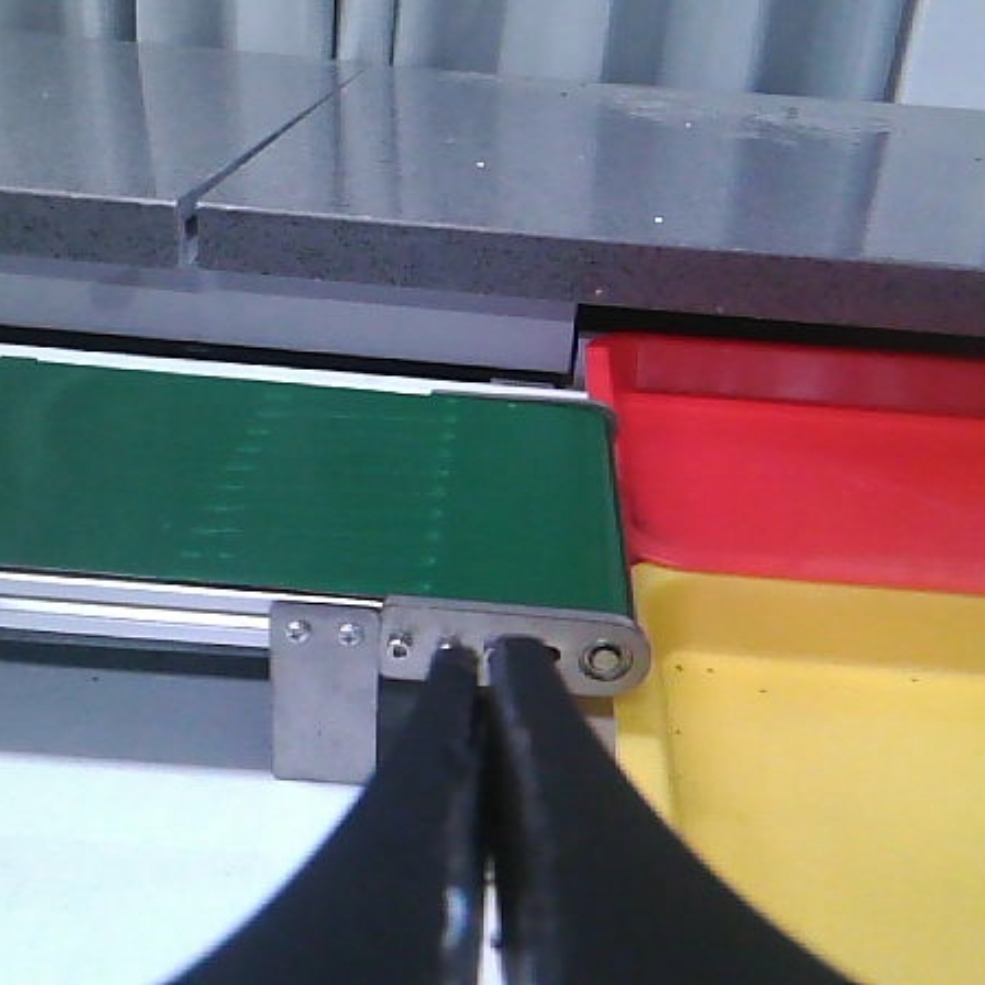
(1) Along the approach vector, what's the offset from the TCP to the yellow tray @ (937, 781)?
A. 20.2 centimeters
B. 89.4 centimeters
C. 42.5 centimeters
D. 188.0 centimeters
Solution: A
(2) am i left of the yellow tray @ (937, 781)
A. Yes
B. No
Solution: A
